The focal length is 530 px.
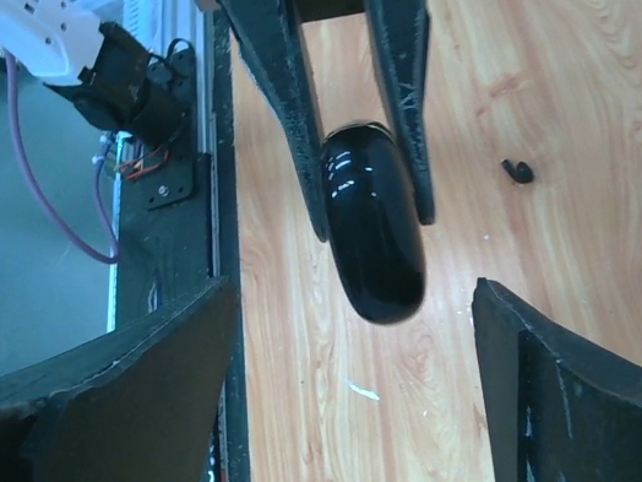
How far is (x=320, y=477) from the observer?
428mm

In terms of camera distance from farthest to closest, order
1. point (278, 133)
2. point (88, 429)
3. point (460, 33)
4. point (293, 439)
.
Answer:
1. point (278, 133)
2. point (460, 33)
3. point (293, 439)
4. point (88, 429)

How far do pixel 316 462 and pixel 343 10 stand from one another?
0.365m

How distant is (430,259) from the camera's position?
1.438 ft

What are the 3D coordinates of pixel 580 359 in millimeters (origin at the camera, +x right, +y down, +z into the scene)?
(43, 20, 84)

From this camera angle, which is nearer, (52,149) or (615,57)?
(615,57)

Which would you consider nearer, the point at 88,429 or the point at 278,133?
the point at 88,429

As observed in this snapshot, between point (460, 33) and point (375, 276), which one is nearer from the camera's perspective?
point (375, 276)

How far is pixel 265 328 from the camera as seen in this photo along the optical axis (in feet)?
1.617

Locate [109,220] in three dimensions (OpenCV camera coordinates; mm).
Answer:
(-240, -24, 625)

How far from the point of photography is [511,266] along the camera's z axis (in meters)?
0.405

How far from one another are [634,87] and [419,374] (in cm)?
28.9

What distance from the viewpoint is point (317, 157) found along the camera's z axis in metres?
0.141

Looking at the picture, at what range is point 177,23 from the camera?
68.1 cm

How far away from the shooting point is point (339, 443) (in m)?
0.429

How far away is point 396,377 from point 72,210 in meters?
0.455

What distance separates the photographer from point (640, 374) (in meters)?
0.077

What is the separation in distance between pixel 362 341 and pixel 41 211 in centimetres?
47.0

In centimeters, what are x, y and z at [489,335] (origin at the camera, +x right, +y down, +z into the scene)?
(3.8, 2.1, 11.5)

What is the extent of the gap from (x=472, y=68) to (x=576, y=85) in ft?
0.311

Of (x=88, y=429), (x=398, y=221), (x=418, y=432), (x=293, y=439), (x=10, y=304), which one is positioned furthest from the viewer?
(x=10, y=304)

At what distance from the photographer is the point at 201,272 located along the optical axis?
0.543m

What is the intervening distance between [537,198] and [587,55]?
0.441 ft
